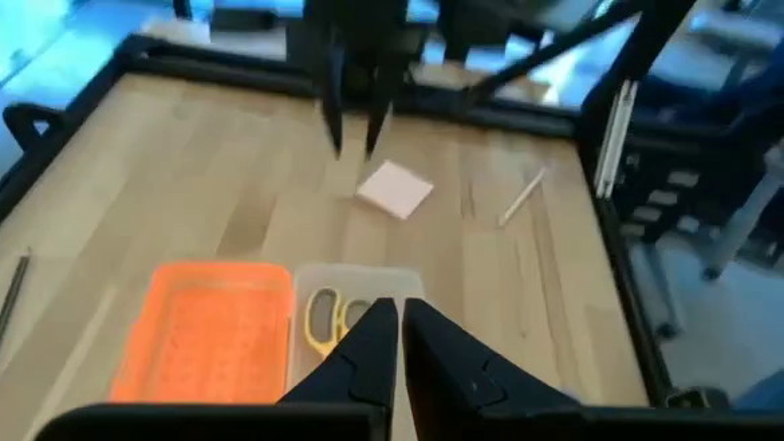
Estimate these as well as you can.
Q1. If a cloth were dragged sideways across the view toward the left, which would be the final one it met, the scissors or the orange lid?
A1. the orange lid

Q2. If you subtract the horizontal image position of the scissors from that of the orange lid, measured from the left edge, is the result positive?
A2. no

